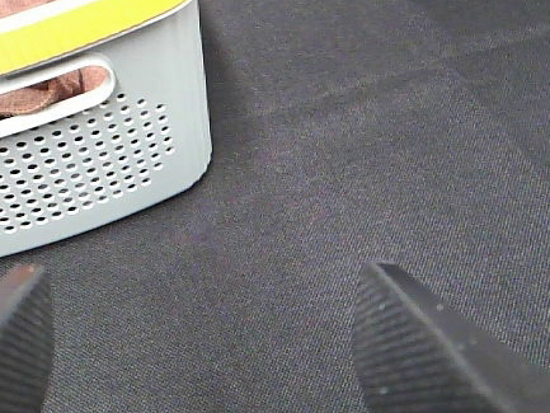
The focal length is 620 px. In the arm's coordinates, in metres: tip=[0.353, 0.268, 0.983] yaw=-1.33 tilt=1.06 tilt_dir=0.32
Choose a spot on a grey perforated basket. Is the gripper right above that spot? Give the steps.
Grey perforated basket: pixel (52, 186)
Going straight down, the gripper lands: below the picture
Error right in the picture ≈ -0.111 m
Error up in the picture ≈ 0.173 m
Picture right, in the arm's axes = (cos(yaw), sin(yaw)) = (cos(-1.33), sin(-1.33)) = (0.238, -0.971)
Picture up, in the arm's axes = (-sin(yaw), cos(yaw)) = (0.971, 0.238)
Move = error right · picture right + error up · picture up = -0.111 · (0.238, -0.971) + 0.173 · (0.971, 0.238) = (0.142, 0.149) m
New position = tip + move = (0.353, 0.268) + (0.142, 0.149) = (0.495, 0.417) m
Length of the move = √(0.142² + 0.149²) = 0.206 m
Lined up (within 0.02 m)? 0.206 ≥ 0.02, so no
